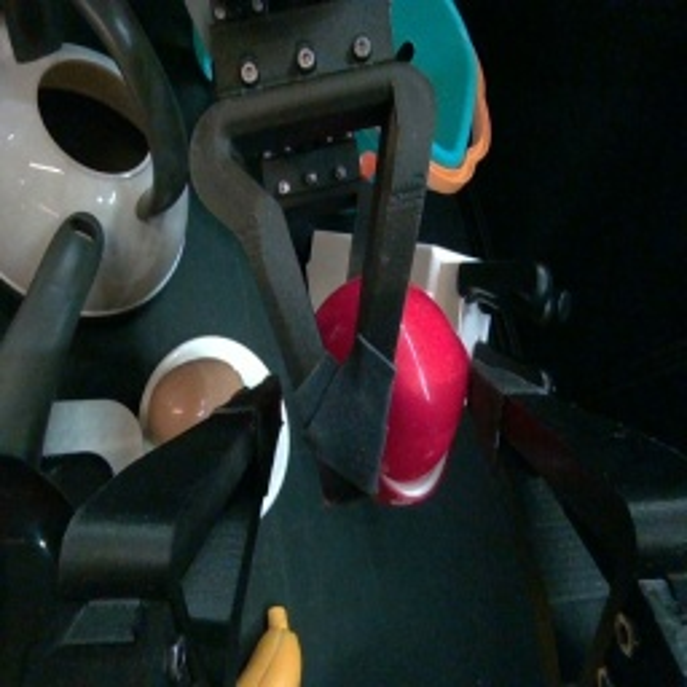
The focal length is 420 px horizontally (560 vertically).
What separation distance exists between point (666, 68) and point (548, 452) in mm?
567

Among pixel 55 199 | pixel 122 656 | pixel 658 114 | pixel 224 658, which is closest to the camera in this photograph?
pixel 122 656

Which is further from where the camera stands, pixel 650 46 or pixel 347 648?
pixel 650 46

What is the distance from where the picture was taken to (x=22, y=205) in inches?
9.19

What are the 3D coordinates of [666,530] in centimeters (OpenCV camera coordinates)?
(5.4, 2.3, 6.9)

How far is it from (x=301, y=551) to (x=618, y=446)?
291mm

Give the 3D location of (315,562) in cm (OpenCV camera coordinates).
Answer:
(-2.3, 13.3, 34.4)

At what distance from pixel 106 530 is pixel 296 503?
0.931 feet

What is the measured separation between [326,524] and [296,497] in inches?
1.26

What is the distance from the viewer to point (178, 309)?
12.60 inches

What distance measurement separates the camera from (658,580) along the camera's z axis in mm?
69

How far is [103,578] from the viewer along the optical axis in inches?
2.81

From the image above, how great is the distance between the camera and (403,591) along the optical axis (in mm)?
385

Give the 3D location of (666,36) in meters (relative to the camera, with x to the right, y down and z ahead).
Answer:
(0.371, -0.265, 0.479)

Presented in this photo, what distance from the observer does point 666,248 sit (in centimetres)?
48.7

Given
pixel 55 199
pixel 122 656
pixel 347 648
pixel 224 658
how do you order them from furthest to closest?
1. pixel 347 648
2. pixel 55 199
3. pixel 224 658
4. pixel 122 656

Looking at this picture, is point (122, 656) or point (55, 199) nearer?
point (122, 656)

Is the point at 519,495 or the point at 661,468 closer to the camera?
the point at 661,468

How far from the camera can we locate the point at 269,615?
12.16 inches

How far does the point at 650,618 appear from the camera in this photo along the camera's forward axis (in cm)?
6.7

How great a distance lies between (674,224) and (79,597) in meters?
0.606

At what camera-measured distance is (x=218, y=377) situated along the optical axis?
0.278 metres
